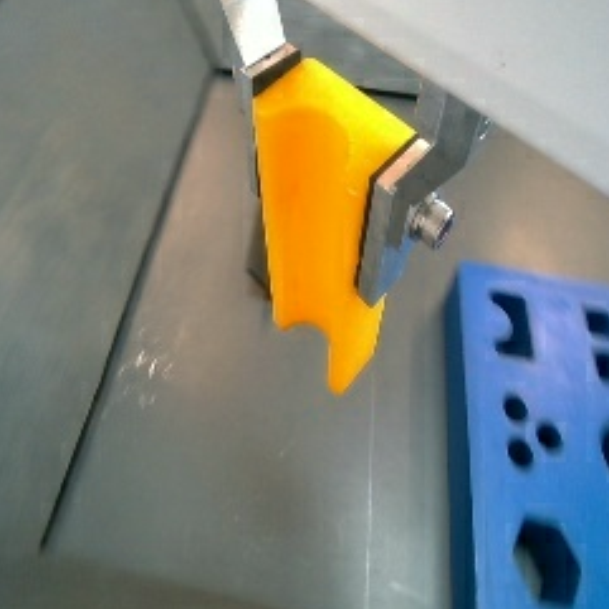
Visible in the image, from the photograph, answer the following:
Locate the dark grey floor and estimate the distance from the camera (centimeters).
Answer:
(157, 483), 32.6 centimeters

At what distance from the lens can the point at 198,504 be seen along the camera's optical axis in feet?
1.051

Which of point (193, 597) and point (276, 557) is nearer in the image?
point (193, 597)

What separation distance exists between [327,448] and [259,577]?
0.094 meters

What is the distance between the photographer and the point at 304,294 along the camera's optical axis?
0.563ft

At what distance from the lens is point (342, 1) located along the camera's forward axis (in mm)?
82

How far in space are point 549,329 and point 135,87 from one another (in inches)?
18.51

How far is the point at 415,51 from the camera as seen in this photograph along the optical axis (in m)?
0.076

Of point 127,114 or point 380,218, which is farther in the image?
point 127,114

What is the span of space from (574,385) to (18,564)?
17.07 inches

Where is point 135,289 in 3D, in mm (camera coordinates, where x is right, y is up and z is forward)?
(-178, 12, 410)

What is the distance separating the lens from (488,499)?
0.912ft

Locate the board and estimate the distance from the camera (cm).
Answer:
[542, 448], 29.4 cm

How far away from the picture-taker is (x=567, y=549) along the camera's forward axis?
10.60 inches

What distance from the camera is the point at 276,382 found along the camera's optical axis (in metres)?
0.368

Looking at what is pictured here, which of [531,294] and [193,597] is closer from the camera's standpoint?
[193,597]

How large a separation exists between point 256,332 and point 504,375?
0.221 m

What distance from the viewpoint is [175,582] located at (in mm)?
294

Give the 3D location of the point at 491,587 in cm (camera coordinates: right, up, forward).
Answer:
(12.0, -13.6, 25.4)
